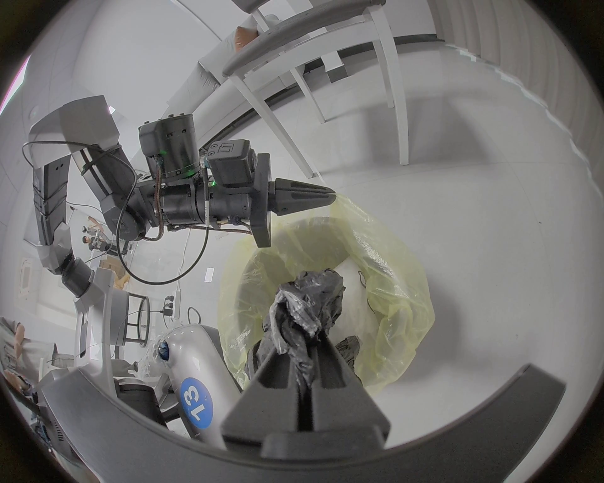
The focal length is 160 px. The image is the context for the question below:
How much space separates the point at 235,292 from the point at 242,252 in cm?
6.0

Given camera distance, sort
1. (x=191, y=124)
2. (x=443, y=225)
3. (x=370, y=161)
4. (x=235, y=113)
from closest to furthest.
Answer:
(x=191, y=124), (x=443, y=225), (x=370, y=161), (x=235, y=113)

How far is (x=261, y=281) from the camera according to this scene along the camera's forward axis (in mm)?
232

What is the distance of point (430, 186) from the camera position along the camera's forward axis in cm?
35.8

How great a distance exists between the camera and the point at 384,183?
431 mm

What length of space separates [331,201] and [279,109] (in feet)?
4.339

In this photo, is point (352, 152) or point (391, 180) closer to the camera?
point (391, 180)

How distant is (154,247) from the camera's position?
1334 millimetres

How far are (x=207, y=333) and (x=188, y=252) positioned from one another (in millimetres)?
801

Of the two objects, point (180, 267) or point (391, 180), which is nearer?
point (391, 180)

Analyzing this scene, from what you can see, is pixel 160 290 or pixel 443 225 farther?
pixel 160 290

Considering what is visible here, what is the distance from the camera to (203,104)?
104.7 cm

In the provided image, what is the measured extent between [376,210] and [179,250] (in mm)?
1193

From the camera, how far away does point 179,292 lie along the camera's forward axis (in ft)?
2.559

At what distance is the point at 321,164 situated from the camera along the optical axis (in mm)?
587

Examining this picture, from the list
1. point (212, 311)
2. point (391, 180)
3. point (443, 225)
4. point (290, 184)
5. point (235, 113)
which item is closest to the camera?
point (290, 184)

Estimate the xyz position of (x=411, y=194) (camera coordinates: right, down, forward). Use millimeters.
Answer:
(299, -131, 381)

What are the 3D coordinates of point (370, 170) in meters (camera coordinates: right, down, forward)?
(0.221, -0.230, 0.471)

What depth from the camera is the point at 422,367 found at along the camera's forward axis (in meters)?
0.237

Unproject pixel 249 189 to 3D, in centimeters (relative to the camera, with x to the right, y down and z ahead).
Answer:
(-4.9, -5.1, 14.9)

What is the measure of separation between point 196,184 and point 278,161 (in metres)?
0.686

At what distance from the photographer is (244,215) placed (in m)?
0.159

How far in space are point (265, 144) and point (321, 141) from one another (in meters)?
0.426
